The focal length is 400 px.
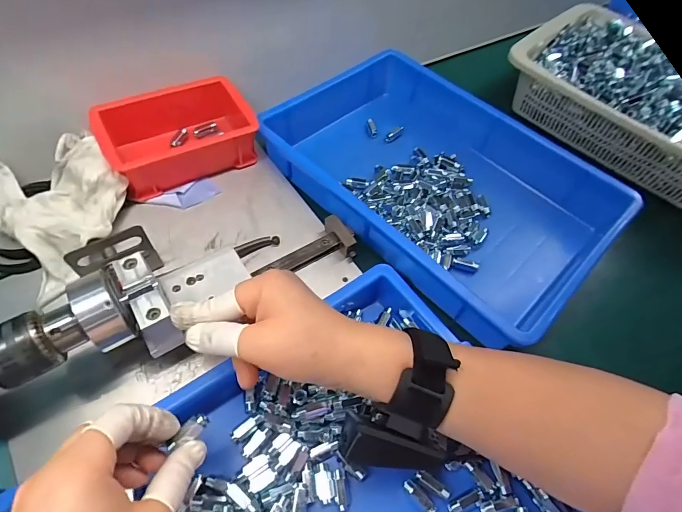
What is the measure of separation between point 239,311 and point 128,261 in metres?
0.105

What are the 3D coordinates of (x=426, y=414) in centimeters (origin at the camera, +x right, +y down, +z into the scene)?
(5.5, 10.1, 25.2)

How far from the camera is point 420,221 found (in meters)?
0.424

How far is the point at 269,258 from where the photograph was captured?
1.269 ft

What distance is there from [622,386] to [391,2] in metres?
0.580

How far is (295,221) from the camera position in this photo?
41.3 cm

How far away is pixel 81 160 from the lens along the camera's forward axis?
0.377m

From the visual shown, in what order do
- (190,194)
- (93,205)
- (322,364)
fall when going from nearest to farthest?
(322,364)
(93,205)
(190,194)

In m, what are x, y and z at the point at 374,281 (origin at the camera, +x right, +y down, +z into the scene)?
(0.032, 0.024, 0.371)

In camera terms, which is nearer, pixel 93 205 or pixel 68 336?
pixel 68 336

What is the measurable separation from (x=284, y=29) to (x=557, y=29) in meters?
0.417

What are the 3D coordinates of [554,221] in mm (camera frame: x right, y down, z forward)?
(265, -43, 492)

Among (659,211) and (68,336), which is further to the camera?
(659,211)

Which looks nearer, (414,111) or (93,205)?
(93,205)

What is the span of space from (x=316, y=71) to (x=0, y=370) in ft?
2.015

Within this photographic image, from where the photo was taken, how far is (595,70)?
51.5 cm

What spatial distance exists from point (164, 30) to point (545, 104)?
604 millimetres

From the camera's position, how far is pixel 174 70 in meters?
0.692

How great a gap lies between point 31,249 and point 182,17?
0.489 metres

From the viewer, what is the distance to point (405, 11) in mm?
590

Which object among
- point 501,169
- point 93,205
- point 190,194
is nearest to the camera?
point 93,205

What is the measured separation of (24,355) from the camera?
0.242 m

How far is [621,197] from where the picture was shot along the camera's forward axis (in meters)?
0.414
